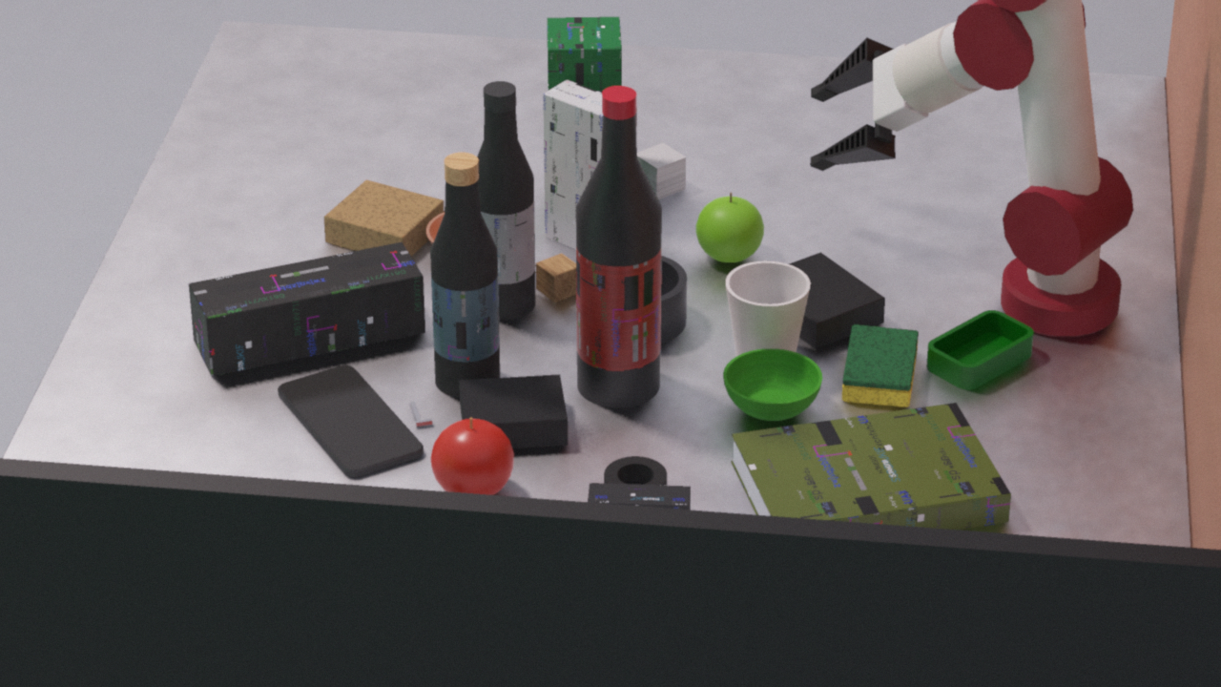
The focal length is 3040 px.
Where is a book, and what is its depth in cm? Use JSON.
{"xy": [875, 470], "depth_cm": 261.2}
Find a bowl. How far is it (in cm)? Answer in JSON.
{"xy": [772, 383], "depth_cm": 276.4}
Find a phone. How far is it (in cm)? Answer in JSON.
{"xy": [350, 421], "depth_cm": 271.1}
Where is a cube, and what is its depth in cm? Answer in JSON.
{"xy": [556, 278], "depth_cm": 287.7}
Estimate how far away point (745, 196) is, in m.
3.06
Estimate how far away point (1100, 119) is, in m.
3.19
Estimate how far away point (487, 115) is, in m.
2.77
